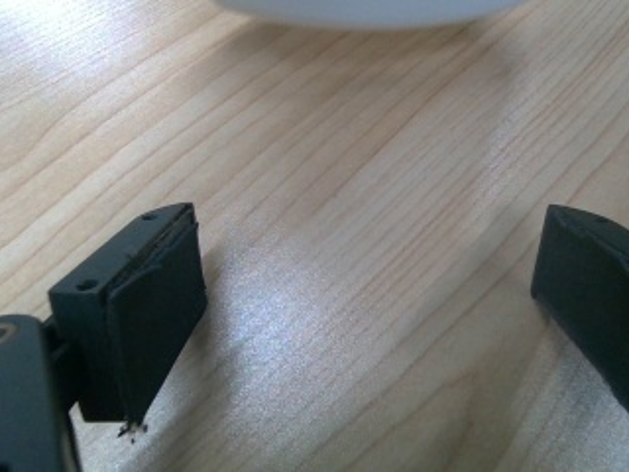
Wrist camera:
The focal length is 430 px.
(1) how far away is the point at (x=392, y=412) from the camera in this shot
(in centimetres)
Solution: 9.2 centimetres
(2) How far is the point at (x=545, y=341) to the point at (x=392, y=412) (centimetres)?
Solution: 4.0 centimetres
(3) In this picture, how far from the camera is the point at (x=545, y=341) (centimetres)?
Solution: 9.6 centimetres
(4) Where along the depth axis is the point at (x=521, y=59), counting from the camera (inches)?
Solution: 5.2 inches
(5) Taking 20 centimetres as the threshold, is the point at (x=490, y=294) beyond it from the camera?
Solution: No
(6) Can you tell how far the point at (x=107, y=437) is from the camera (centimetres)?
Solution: 9.1 centimetres
